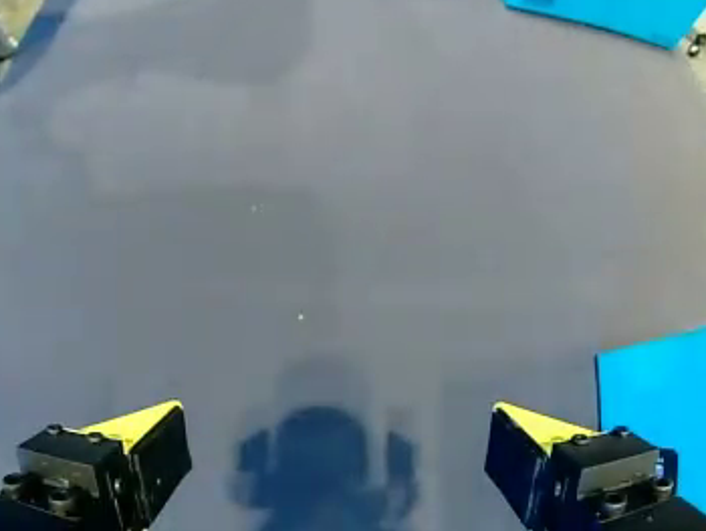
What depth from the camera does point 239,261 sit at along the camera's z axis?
0.323 m

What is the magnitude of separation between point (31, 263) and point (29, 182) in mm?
89

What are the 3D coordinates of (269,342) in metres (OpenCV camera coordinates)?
(-0.062, 0.057, 0.307)

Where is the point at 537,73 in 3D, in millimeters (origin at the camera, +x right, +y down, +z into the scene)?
(203, -208, 399)

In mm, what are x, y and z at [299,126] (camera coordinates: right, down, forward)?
(-47, -123, 360)

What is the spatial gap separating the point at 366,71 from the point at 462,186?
148 millimetres

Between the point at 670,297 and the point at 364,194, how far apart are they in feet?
1.056

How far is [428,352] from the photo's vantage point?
31.2cm

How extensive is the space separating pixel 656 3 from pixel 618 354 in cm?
45.5

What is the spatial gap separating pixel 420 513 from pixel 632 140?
430 millimetres

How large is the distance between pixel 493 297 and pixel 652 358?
17.5 centimetres

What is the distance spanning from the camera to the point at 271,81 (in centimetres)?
37.3

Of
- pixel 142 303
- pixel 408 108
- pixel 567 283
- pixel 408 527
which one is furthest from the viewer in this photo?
pixel 408 108

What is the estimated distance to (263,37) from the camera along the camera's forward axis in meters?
0.390

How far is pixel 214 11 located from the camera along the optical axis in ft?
1.312

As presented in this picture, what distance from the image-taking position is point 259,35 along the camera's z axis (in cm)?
39.0

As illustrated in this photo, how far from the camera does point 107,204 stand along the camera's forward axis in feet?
1.080

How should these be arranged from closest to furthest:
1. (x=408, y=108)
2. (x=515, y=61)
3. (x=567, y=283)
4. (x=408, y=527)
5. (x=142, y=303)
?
(x=408, y=527) → (x=142, y=303) → (x=567, y=283) → (x=408, y=108) → (x=515, y=61)

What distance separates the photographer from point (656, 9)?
38.0 cm

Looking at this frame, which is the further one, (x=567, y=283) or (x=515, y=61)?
(x=515, y=61)

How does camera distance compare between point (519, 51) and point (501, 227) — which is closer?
point (501, 227)

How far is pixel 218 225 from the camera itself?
0.330m

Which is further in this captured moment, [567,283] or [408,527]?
[567,283]
